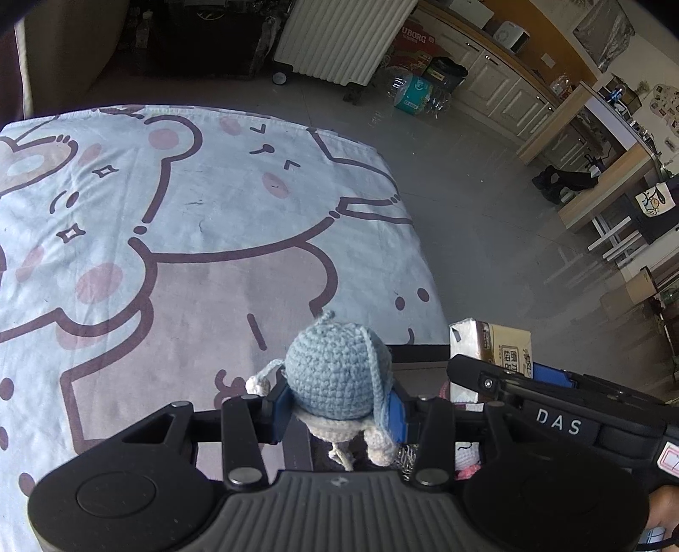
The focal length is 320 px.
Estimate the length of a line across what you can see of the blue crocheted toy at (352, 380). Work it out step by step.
True span: about 5.0 cm
Edge pixels: (310, 433), (383, 343)
Span in the image = sqrt((383 - 310)^2 + (433 - 343)^2) = 116 px
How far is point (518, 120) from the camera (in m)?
1.60
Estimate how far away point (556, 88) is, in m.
1.73
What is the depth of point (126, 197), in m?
0.28
